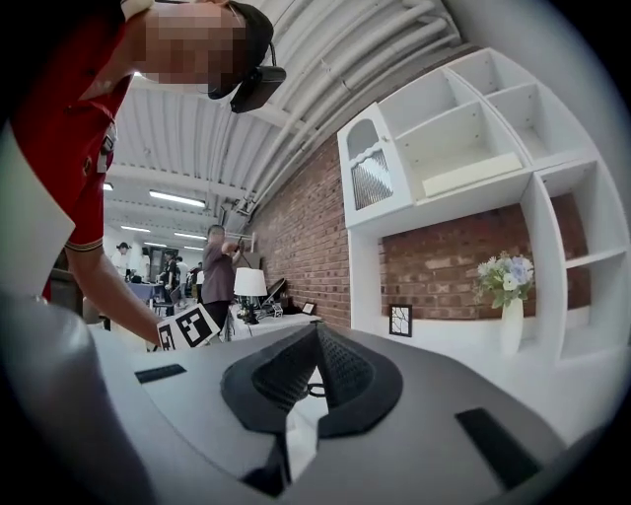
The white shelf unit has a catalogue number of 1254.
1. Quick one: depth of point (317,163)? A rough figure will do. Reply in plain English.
1493 millimetres from the camera.
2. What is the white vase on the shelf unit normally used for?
Holding flowers
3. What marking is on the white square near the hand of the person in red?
It has a black, blocky square pattern like a printed marker tag.
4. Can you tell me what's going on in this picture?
A gripper's black jaws point into a room where a person in a red shirt leans in at the left, with a white shelf unit against a brick wall on the right and other people in the background.
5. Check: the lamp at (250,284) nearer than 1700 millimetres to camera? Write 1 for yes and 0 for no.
1
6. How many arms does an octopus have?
An octopus has eight arms.
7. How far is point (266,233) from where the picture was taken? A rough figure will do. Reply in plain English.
Roughly 2411 millimetres from the viewpoint.
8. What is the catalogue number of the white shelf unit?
1254
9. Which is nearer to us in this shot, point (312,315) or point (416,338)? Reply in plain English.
Point (416,338), by the look of it.
